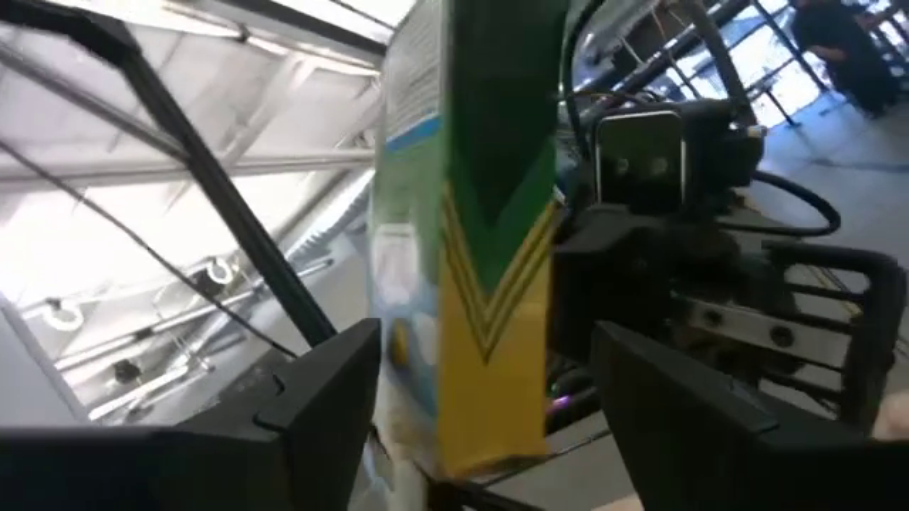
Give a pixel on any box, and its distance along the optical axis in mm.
x=477, y=270, 93 mm

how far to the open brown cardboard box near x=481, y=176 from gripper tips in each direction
I'd need a view that shows the open brown cardboard box, and this one doesn't.

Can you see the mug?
no

